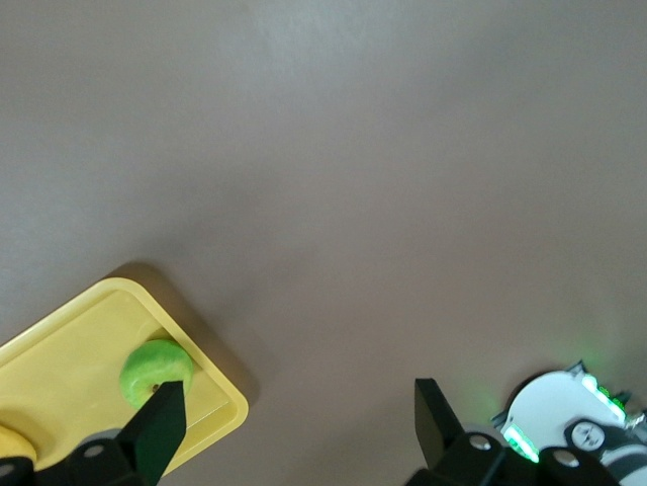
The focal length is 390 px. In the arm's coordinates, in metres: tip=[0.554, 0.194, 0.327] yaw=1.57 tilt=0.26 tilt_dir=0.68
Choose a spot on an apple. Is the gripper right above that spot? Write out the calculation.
Apple: pixel (152, 370)
Going straight down, the gripper lands at: (268, 211)
Error right in the picture ≈ -0.140 m
Error up in the picture ≈ -0.155 m
Picture right, in the arm's axes = (cos(yaw), sin(yaw)) = (cos(1.57), sin(1.57)) = (0.001, 1.000)
Picture up, in the arm's axes = (-sin(yaw), cos(yaw)) = (-1.000, 0.001)
Move = error right · picture right + error up · picture up = -0.140 · (0.001, 1.000) + (-0.155) · (-1.000, 0.001) = (0.155, -0.140) m
Goal = tip + move = (0.554, 0.194) + (0.155, -0.140) = (0.709, 0.054) m
Distance to move = √(0.155² + (-0.140)²) = 0.209 m
Lined up (within 0.02 m)? 0.209 ≥ 0.02, so no
